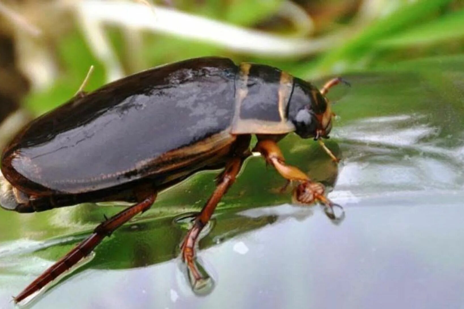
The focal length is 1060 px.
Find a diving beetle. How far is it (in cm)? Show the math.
Location: (160, 144)
Opposite edges: (2, 188), (338, 81)
Apparent size = sqrt((338 - 2)^2 + (188 - 81)^2) = 353 px
Actual size ≈ 3.1 cm
Distance = focal length * actual size / apparent size = 1060 * 3.1 / 353 = 9.3 cm
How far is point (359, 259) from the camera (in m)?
0.082
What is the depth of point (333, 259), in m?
0.083
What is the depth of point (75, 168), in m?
0.091
